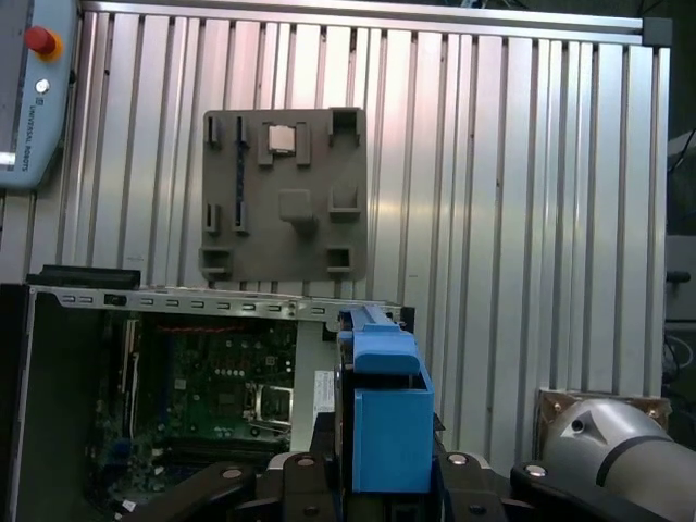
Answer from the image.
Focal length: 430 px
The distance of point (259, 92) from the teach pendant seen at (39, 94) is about 263 millimeters.
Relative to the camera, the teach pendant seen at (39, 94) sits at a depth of 517 millimeters.
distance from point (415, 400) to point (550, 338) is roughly 500 millimeters
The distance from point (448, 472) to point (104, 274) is 389 millimeters.
